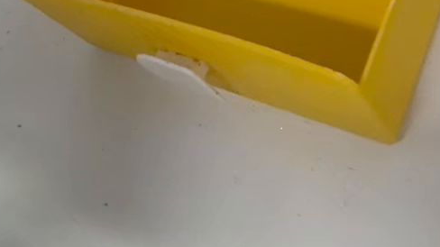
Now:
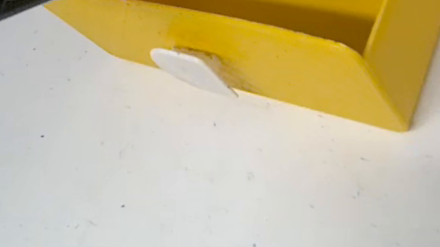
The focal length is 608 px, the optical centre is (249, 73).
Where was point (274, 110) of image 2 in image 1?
[261, 113]
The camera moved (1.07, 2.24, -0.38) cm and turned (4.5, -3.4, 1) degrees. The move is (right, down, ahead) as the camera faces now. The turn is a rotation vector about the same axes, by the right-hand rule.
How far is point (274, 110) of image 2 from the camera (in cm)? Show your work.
Match in image 1: (261, 113)
Lens distortion: small
Without the rotation = (261, 113) rotated by (-4.5, 3.4, -1) degrees = (299, 161)
Shift in y = 161 − 110 = 51 px
Pixels from centre = 161 − 73 = 88 px
Depth = (focal length × move down − pixels from centre × move ahead) / shift = (608 × 2.24 − 88 × (-0.38)) / 51 = (1361.92 − (-33.44)) / 51 = 1395.36 / 51 = 27.4 cm
